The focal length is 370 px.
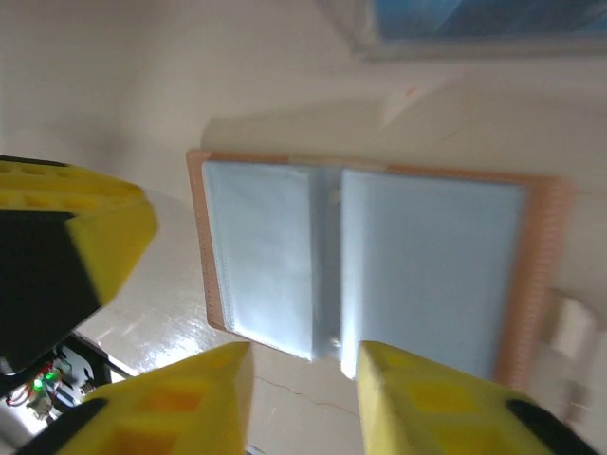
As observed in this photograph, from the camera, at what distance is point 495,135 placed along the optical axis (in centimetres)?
12.2

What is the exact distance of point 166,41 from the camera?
0.17 meters

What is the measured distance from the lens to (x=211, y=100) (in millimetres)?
173

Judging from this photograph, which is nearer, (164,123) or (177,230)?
(164,123)

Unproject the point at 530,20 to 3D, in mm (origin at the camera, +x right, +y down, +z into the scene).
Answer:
(67, -61, 108)

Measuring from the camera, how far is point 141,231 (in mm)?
144

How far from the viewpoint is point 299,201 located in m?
0.16

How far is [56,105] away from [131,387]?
231mm

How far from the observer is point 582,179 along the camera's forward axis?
114mm

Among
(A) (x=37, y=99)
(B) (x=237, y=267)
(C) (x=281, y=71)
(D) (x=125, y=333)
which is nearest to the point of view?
(C) (x=281, y=71)

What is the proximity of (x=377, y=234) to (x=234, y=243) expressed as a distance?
0.07 metres

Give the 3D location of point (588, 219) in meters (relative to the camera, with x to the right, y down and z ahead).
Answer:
(0.091, -0.003, 0.117)

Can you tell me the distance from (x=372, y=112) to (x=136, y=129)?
0.442 feet

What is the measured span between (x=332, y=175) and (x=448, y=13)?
6.7 centimetres

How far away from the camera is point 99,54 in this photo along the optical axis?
0.20 meters

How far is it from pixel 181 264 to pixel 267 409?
0.342ft

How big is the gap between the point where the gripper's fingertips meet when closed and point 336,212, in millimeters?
71

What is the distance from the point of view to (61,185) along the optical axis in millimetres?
145

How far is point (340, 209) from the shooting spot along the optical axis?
0.15 meters

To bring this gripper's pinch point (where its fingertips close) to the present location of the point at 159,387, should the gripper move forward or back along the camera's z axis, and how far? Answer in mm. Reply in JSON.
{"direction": "back", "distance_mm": 24}

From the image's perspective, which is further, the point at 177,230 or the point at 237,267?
the point at 177,230

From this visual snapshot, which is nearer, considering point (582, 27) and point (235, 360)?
point (235, 360)

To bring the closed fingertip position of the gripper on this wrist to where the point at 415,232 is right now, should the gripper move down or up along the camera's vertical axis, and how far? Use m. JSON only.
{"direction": "up", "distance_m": 0.032}

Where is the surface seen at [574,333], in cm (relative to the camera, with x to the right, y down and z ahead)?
(9.6, 3.7, 13.0)

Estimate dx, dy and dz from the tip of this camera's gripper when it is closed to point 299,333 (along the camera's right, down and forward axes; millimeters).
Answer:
(-3, 18, 87)

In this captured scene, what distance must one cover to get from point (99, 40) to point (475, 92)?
188 millimetres

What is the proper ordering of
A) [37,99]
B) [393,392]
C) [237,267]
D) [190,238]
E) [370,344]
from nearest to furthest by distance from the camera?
[393,392]
[370,344]
[237,267]
[190,238]
[37,99]
